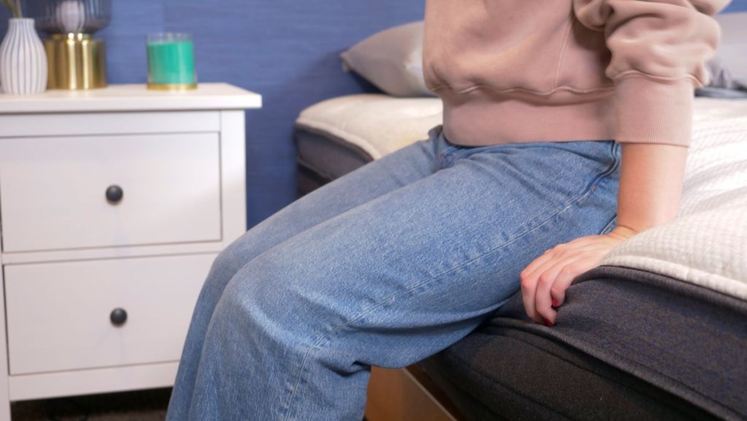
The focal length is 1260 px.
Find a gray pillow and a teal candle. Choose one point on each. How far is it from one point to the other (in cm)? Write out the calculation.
Gray pillow: at (392, 60), depth ≈ 255.9 cm
Teal candle: at (171, 61), depth ≈ 241.0 cm
Difference in the image plane ≈ 42.5 cm
Depth difference = 255.9 - 241.0 = 14.9 cm
Total distance = √(difference in the image plane² + depth difference²) = √(42.5² + 14.9²) = 45.0 cm
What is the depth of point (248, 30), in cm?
272.0
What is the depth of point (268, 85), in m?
2.763
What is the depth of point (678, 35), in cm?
156.1
